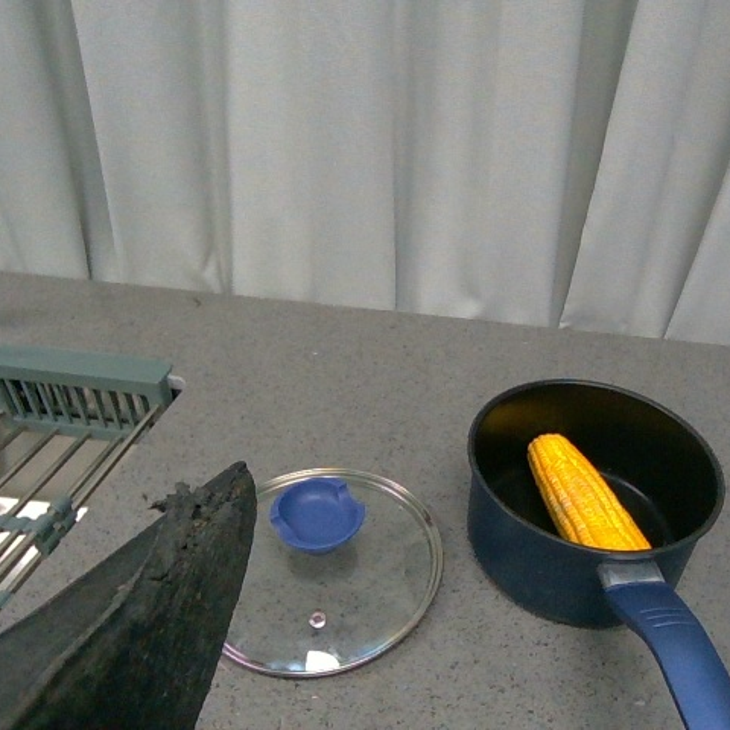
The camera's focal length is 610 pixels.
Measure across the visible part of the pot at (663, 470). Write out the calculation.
True size: about 13.3 cm
Edge pixels: (487, 574), (692, 548)
Apparent size = sqrt((692 - 487)^2 + (574 - 548)^2) = 207 px
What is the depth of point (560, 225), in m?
0.662
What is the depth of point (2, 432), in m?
0.620
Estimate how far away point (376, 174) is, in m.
0.644
